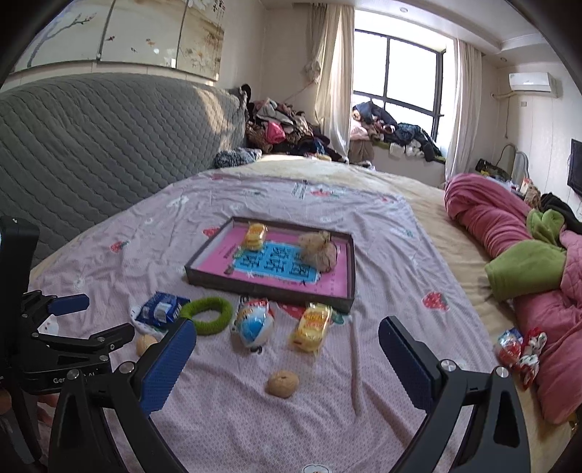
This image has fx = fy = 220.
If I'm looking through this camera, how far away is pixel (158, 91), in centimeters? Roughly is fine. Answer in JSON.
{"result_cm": 69}

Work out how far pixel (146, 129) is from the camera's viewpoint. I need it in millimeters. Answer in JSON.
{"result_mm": 695}

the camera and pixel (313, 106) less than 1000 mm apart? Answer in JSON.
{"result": false}

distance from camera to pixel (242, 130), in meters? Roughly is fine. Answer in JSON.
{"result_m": 1.58}

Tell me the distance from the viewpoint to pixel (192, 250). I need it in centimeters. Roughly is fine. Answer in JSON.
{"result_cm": 47}

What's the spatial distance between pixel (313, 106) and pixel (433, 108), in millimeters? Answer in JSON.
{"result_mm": 2037}

